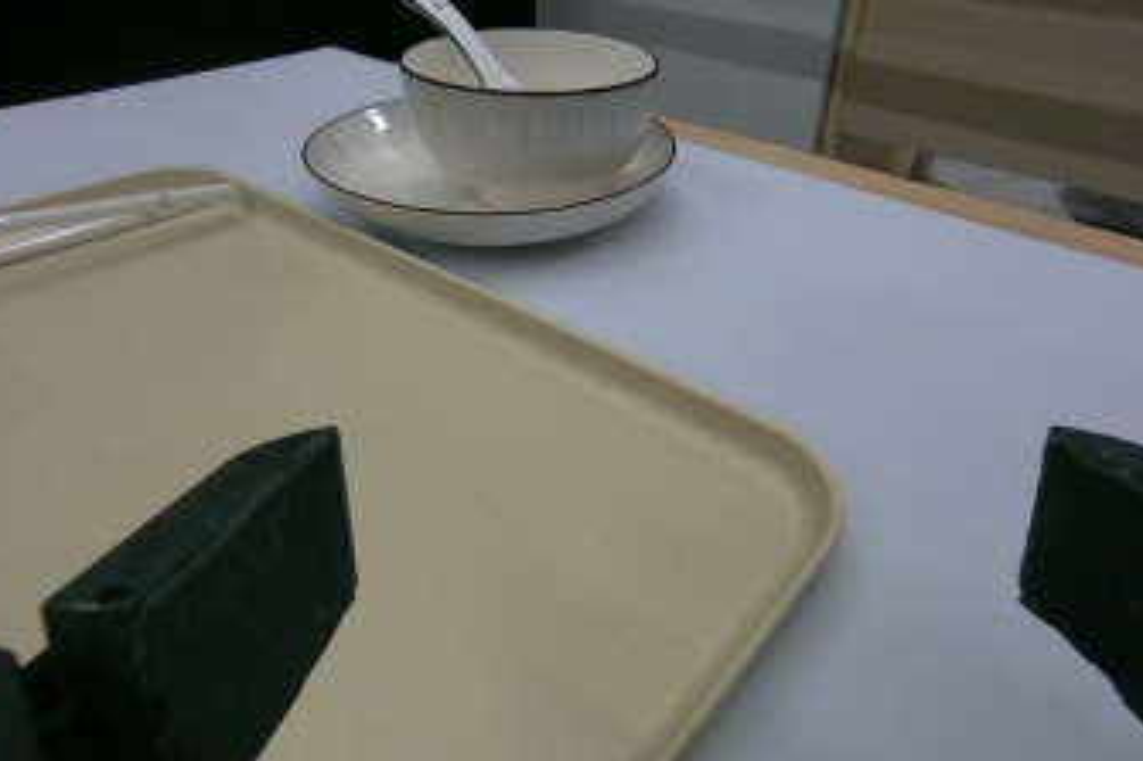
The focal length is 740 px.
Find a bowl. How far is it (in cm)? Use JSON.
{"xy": [540, 141], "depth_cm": 30.0}
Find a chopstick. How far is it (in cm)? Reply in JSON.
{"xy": [121, 213], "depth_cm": 33.1}
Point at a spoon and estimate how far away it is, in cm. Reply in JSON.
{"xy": [486, 59], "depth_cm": 35.1}
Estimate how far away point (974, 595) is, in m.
0.188
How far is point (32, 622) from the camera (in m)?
0.173
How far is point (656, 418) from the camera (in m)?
0.236
